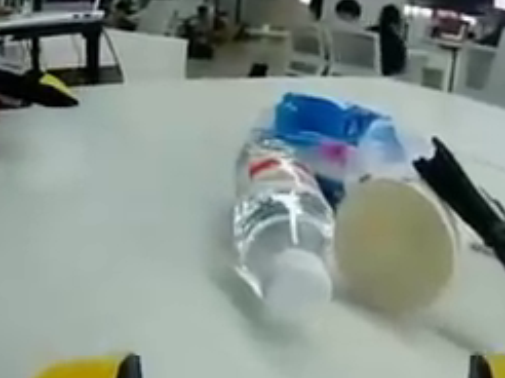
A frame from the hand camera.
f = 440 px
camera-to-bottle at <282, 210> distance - 9.0 inches.
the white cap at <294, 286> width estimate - 1.2 inches.
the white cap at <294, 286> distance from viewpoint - 7.7 inches.
